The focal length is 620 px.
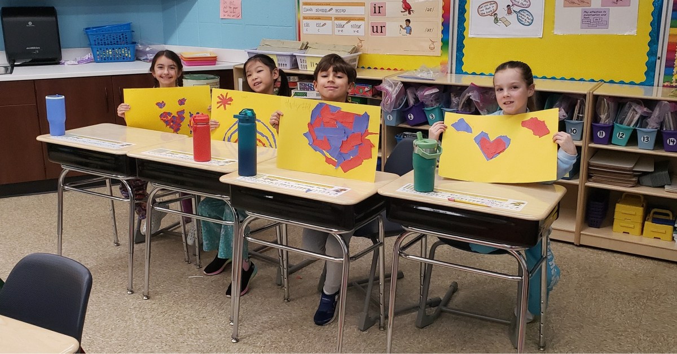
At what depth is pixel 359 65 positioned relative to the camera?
173 inches

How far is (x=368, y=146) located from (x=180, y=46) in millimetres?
3569

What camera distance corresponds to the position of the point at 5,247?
3.53 meters

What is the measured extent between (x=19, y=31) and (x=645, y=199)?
447 cm

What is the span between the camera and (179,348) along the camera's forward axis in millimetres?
2480

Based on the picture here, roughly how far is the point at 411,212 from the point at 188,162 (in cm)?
100

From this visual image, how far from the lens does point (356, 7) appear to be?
433cm

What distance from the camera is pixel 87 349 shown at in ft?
8.10

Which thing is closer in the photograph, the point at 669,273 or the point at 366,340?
the point at 366,340

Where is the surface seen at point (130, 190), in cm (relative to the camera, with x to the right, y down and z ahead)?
(-94, 6, 283)

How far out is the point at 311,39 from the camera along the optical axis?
181 inches

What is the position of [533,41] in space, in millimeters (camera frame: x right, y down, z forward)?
(1160, -805, 3697)

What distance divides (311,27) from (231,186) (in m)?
2.49

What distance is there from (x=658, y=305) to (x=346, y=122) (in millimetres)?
1679

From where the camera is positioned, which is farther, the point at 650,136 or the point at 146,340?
the point at 650,136

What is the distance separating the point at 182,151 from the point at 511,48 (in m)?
2.13

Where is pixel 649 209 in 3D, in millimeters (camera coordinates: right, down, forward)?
(1764, 184, 3533)

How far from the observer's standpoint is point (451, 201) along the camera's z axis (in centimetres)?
201

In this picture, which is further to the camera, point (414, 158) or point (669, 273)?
point (669, 273)

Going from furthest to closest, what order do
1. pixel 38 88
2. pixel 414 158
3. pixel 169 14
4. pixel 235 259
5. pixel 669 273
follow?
pixel 169 14 > pixel 38 88 > pixel 669 273 > pixel 235 259 > pixel 414 158

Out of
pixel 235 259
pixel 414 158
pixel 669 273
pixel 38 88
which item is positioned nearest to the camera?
pixel 414 158

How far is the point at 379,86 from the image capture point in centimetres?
387

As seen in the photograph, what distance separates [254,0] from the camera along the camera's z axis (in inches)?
191
